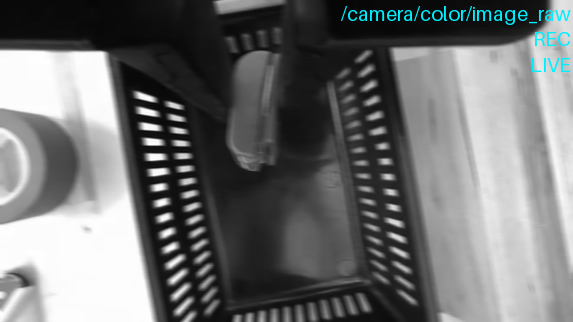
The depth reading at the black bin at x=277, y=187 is 168 millimeters.
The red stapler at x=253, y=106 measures 15 millimeters across.
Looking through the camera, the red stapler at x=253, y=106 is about 90 millimeters away.
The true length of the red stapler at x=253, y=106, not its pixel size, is 41 millimeters.
